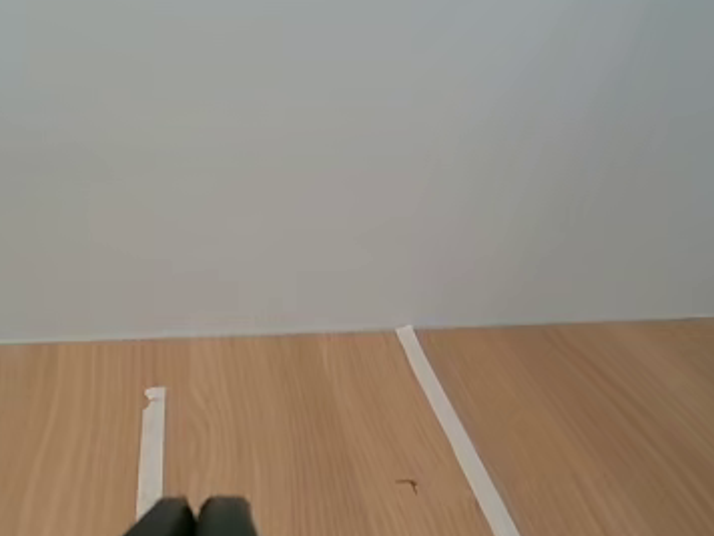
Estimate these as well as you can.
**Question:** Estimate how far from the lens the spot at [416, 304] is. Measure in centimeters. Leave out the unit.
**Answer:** 52.1

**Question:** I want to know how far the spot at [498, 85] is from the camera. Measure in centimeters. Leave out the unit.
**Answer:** 46.6

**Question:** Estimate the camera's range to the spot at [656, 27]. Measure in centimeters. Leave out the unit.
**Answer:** 47.1

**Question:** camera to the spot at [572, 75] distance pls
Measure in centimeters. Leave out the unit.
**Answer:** 47.3

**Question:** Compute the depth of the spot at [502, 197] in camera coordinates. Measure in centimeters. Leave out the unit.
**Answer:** 49.9

